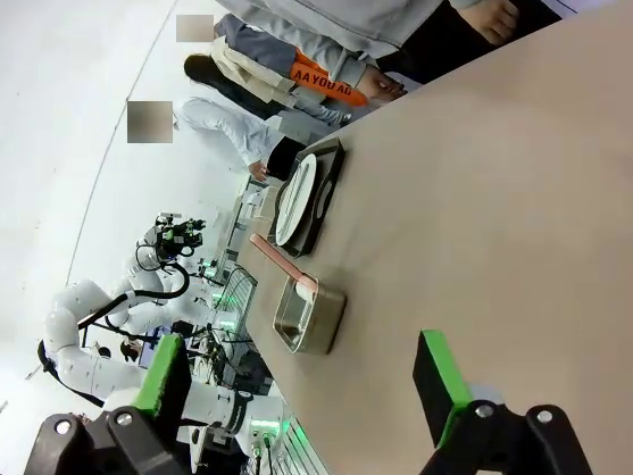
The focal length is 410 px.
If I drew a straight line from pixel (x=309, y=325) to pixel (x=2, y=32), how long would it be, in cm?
484.2 cm
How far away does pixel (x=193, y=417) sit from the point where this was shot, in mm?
1003 mm
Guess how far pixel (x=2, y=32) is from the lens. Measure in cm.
313.1 cm
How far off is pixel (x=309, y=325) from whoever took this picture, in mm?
611 mm
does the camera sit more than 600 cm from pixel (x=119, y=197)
no
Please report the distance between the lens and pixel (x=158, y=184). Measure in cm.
401.9 cm
